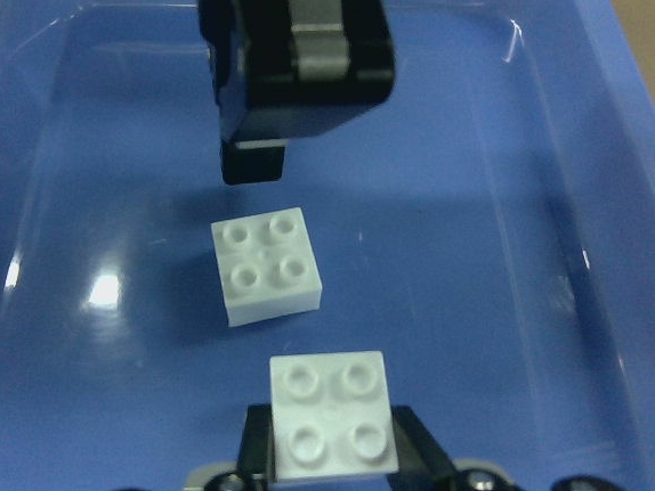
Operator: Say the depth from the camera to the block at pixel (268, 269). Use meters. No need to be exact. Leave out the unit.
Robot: 0.18
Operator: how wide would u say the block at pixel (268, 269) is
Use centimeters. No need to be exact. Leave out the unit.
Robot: 3
